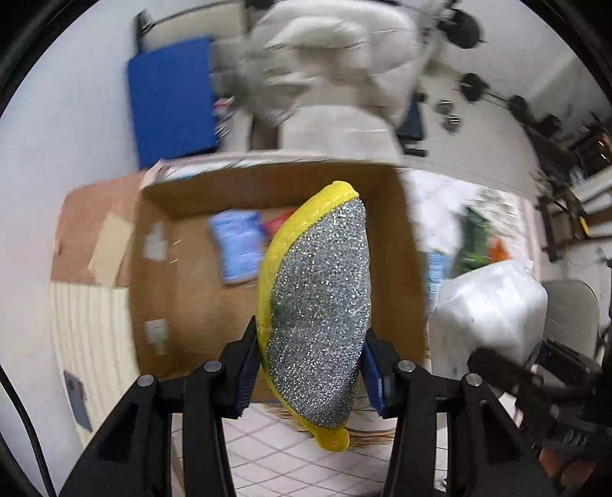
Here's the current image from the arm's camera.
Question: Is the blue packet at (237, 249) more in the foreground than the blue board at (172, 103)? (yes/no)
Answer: Yes.

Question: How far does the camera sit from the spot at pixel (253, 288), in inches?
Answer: Approximately 12.7 in.

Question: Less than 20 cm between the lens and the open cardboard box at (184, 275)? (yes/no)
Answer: No.

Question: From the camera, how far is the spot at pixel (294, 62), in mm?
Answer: Approximately 499 mm.

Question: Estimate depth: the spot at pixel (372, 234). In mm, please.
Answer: Approximately 341 mm.

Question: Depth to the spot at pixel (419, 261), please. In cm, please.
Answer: Approximately 22.4 cm.

